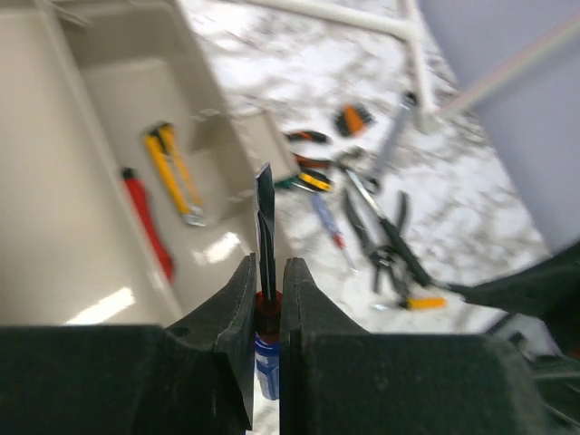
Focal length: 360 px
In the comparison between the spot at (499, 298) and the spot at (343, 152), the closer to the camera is the spot at (499, 298).
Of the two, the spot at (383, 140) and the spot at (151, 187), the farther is the spot at (383, 140).
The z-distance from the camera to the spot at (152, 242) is 42.4 centimeters.
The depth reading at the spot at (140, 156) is 46.1 centimeters.
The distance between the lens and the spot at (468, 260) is 61.6 centimeters.
